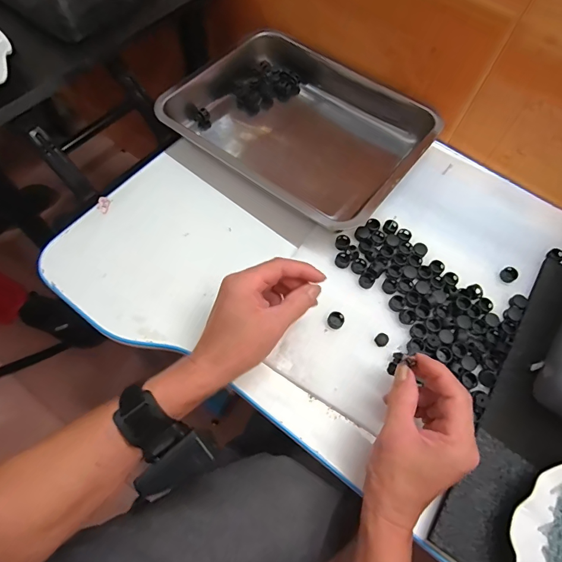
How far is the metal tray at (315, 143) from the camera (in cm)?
53.4
